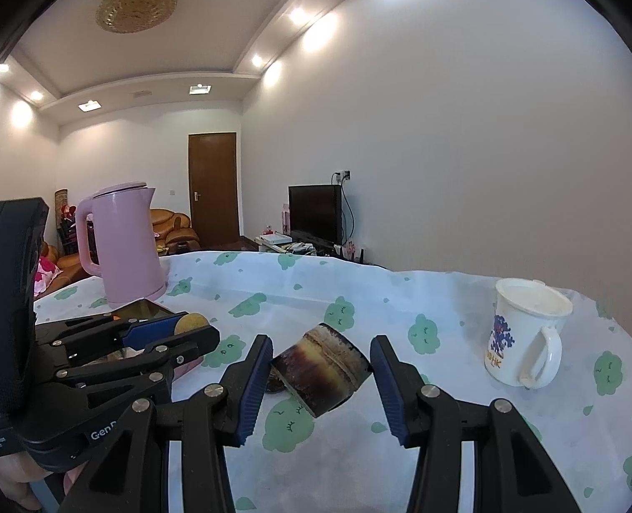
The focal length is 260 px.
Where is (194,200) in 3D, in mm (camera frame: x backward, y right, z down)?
(-3962, -2076, -989)

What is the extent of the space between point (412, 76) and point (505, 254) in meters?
1.129

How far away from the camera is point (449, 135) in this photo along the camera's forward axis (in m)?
1.097

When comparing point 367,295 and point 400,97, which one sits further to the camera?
point 400,97

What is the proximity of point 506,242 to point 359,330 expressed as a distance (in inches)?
40.33

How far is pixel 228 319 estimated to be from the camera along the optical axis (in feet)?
1.160

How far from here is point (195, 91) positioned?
319.2cm

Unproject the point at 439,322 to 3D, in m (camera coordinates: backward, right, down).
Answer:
(-0.308, 0.166, 0.087)

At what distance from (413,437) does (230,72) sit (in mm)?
4202

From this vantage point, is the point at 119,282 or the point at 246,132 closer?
the point at 119,282

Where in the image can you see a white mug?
[525,338]

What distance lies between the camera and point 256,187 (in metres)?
3.567

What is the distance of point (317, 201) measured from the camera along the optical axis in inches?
78.56

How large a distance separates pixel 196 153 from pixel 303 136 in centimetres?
251.2

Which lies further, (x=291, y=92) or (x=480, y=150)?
(x=291, y=92)

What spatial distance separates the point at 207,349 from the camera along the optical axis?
0.471 ft

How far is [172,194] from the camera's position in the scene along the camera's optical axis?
12.273ft

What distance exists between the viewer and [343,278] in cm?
38.9
